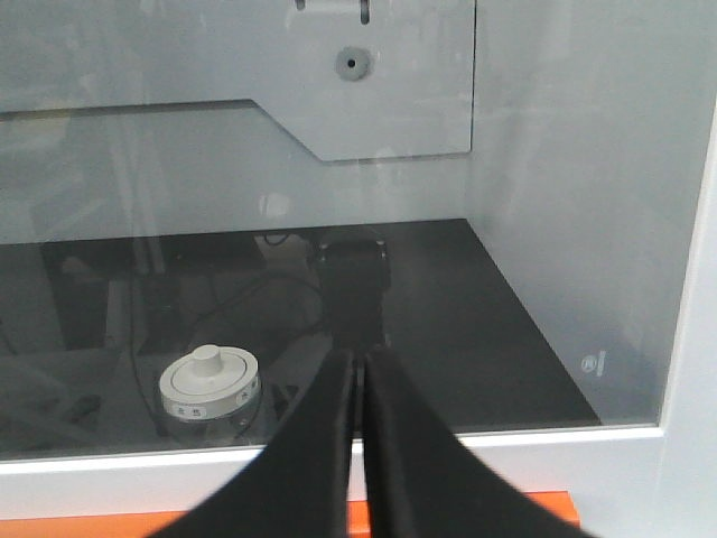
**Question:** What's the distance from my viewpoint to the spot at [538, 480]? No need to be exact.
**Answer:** Close to 13 inches.

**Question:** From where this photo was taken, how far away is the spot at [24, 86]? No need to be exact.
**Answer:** Depth: 33 inches.

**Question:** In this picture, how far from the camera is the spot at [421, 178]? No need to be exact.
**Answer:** The depth is 32 inches.

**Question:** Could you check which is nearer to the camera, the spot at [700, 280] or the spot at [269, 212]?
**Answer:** Going with the spot at [700, 280].

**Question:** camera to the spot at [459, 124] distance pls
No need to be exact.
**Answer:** Roughly 35 inches from the viewpoint.

